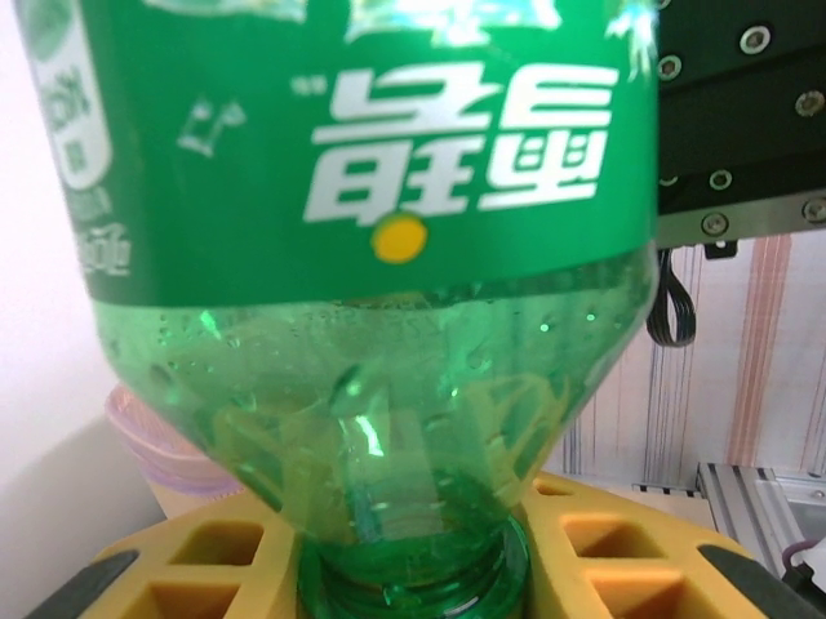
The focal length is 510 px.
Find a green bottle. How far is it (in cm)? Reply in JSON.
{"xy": [363, 218], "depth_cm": 4.6}
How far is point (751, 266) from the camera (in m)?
0.600
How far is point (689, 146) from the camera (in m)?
0.117
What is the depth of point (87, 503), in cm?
69.1
